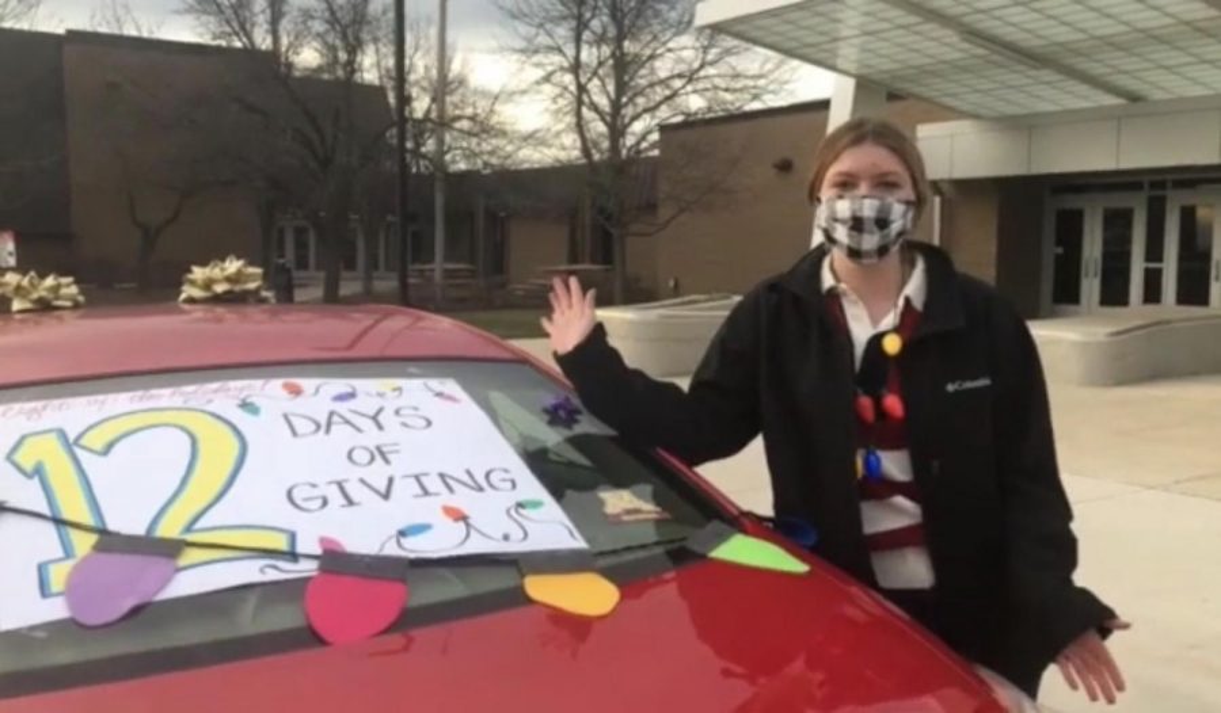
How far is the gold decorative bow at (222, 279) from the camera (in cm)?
379.9
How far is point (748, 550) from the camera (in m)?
2.307
